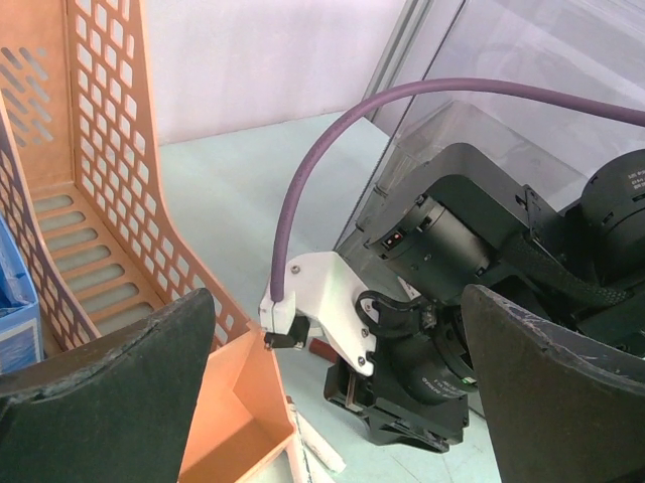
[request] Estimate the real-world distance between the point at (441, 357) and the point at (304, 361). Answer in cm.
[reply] approx. 17.1 cm
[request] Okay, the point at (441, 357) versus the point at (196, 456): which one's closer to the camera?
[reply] the point at (441, 357)
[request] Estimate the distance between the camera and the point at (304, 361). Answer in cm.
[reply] approx. 38.2 cm
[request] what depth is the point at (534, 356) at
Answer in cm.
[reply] approx. 9.2 cm
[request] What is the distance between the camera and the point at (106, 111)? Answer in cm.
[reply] approx. 33.0 cm
